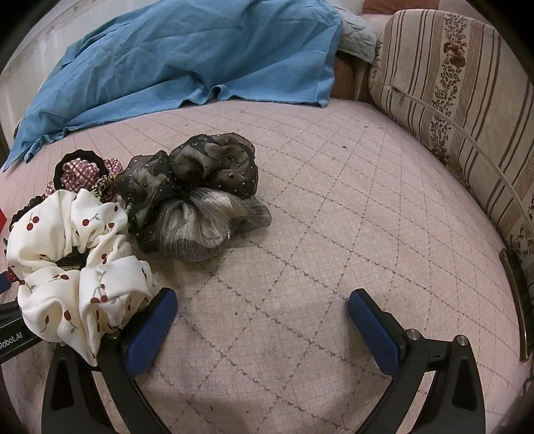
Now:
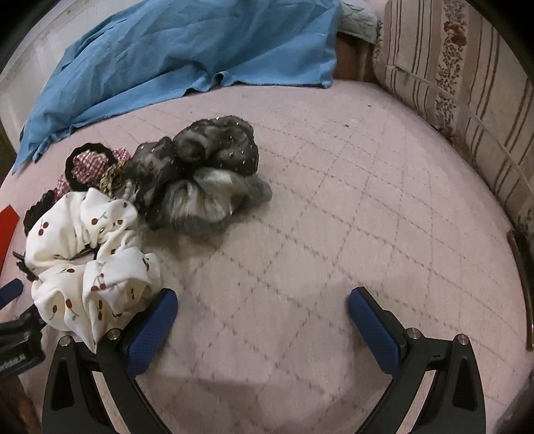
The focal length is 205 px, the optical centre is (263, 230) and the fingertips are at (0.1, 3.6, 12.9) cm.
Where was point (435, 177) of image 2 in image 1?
[430, 199]
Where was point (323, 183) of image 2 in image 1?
[323, 207]
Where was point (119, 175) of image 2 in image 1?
[110, 187]
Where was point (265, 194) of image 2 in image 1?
[264, 218]
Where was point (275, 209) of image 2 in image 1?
[274, 234]
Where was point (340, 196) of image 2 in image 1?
[339, 220]
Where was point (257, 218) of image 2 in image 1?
[255, 243]
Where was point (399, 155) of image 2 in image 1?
[396, 178]
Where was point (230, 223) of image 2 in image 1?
[227, 248]
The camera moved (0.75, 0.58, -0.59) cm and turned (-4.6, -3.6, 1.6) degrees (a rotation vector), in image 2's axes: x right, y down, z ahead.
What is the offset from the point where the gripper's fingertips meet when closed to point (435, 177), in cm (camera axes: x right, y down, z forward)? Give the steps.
Same point in image 1: (430, 199)
Lens distortion: too large to triangulate
Depth: about 16.9 cm
Right of the camera: about 19.9 cm
Down from the camera: about -6.1 cm
From the fingertips = (right, down, depth) - fingertips = (19.9, -6.1, 16.9) - (0.1, 3.6, 12.9) = (19.8, -9.7, 4.0) cm
If I closed now, would that point be between the fingertips? no
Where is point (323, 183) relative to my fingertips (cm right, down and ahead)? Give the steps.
Same point in image 1: (323, 207)
Lens distortion: too large to triangulate
Depth: about 15.8 cm
Right of the camera: about 4.9 cm
Down from the camera: about -3.8 cm
From the fingertips = (right, down, depth) - fingertips = (4.9, -3.8, 15.8) - (0.1, 3.6, 12.9) = (4.8, -7.4, 2.9) cm
If I closed now, would that point be between the fingertips? no
